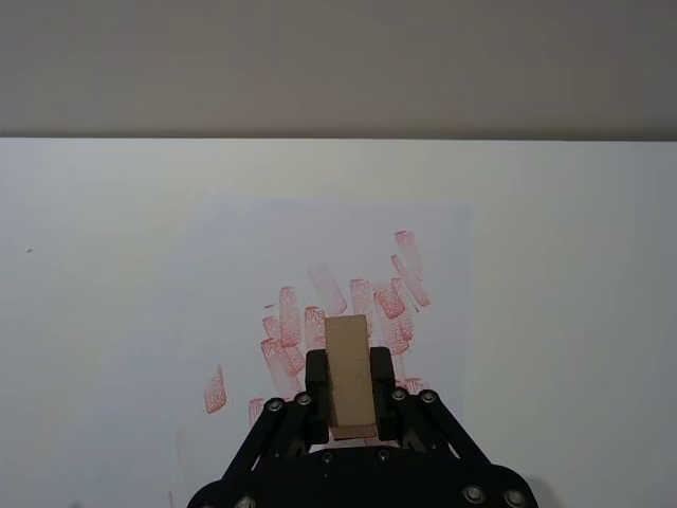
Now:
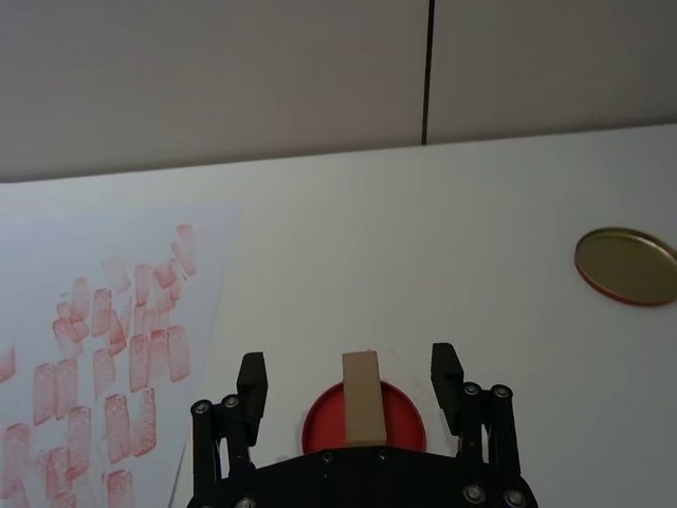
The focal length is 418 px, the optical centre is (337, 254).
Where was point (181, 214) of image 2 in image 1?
[398, 218]
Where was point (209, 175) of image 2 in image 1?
[426, 168]
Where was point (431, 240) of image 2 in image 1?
out of view
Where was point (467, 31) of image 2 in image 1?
out of view
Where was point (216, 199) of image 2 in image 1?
[440, 202]
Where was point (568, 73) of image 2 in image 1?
out of view
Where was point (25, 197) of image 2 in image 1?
[213, 175]
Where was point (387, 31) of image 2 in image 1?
out of view
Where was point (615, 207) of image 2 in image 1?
out of view
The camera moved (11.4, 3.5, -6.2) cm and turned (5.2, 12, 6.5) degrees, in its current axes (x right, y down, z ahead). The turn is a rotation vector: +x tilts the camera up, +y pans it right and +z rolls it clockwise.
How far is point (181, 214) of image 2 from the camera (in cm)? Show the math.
Match in image 1: (398, 218)
Lens distortion: small
Corrected for the turn = (398, 218) rotated by (-5.2, -12, -6.5) degrees = (308, 255)
Disparity in x = 308 − 181 = 127 px
Pixels from centre = 308 − 337 = -29 px
Depth = (focal length × move right − pixels from centre × move ahead) / disparity = (418 × 11.4 − (-29) × (-6.2)) / 127 = (4765.2 − 179.8) / 127 = 4585.4 / 127 = 36.1 cm
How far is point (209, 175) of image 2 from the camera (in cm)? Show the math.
Match in image 1: (426, 168)
Lens distortion: small
Corrected for the turn = (426, 168) rotated by (-5.2, -12, -6.5) degrees = (329, 204)
Disparity in x = 329 − 209 = 120 px
Pixels from centre = 329 − 337 = -8 px
Depth = (focal length × move right − pixels from centre × move ahead) / disparity = (418 × 11.4 − (-8) × (-6.2)) / 120 = (4765.2 − 49.6) / 120 = 4715.6 / 120 = 39.3 cm
